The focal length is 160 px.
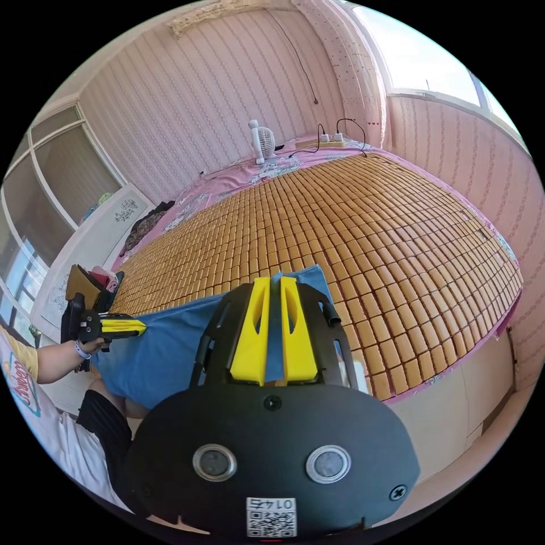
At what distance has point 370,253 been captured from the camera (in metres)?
0.294

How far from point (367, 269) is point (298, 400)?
0.297 m

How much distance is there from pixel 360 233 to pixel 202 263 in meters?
0.469

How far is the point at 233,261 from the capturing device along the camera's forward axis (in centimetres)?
43.5

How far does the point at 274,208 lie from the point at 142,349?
2.109ft

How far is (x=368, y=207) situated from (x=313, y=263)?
0.835ft

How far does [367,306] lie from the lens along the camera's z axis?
0.242 m

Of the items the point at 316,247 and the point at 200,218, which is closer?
the point at 316,247

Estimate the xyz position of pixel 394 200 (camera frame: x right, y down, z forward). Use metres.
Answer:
(0.365, -0.231, 0.362)

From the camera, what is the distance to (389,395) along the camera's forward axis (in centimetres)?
15.3

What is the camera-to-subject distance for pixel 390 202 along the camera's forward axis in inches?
14.29

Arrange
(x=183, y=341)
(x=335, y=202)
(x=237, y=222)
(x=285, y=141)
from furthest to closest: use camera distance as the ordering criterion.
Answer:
1. (x=285, y=141)
2. (x=237, y=222)
3. (x=335, y=202)
4. (x=183, y=341)

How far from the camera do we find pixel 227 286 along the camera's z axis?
38.5 cm

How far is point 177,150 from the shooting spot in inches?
53.40

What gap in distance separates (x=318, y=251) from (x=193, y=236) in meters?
0.571

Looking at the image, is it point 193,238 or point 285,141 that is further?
point 285,141

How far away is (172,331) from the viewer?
1.172 ft

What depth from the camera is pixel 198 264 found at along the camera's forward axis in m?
0.499

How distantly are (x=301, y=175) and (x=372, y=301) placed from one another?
0.661 m

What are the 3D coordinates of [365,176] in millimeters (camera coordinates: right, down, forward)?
(361, -394, 482)

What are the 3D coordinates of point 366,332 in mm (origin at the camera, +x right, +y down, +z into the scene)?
(149, 89, 220)

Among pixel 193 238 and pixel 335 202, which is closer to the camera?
pixel 335 202

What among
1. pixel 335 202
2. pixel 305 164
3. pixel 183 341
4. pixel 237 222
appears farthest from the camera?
pixel 305 164
